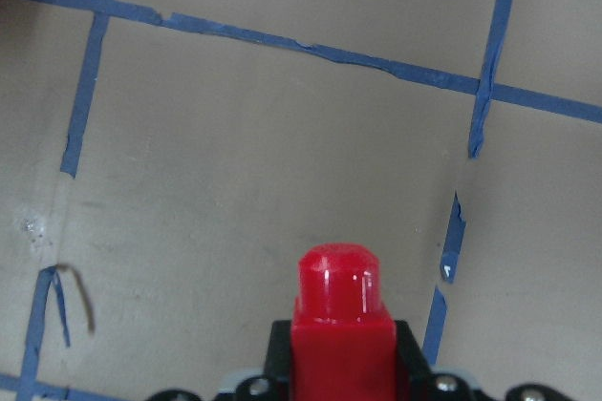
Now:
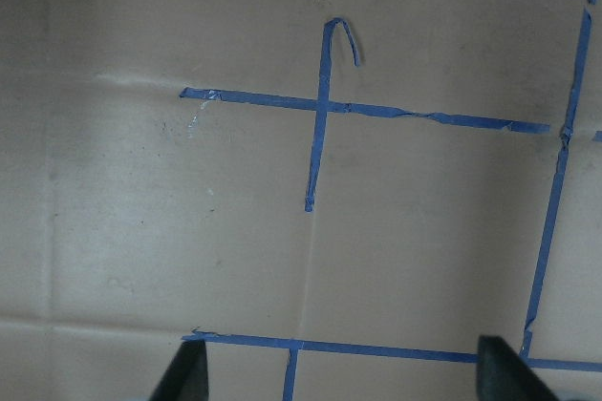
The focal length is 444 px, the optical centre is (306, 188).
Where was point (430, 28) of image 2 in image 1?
[198, 292]
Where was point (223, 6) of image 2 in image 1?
out of view
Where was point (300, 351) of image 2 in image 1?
out of view
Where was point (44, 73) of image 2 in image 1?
out of view
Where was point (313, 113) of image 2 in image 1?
[15, 394]
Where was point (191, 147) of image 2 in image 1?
out of view
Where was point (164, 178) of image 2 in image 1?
out of view
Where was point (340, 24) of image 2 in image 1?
[65, 271]
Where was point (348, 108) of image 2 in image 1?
[66, 393]
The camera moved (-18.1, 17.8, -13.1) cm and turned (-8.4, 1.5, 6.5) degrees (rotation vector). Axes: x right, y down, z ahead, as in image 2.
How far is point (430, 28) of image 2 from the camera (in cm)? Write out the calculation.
Same point in image 1: (198, 292)
Lens distortion: small
Without the rotation = (198, 292) rotated by (8.4, -1.5, -6.5) degrees = (197, 238)
Disparity in x = 197 - 430 = -233 px
Pixels from centre = 197 - 306 = -109 px
Depth = (focal length * move right - pixels from centre * move ahead) / disparity = (444 * (-18.1) - (-109) * (-13.1)) / (-233) = (-8036.4 - 1427.9) / (-233) = -9464.3 / (-233) = 40.6 cm
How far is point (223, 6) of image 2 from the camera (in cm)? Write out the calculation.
Same point in image 1: out of view, so can't triangulate
Depth: about 40.0 cm
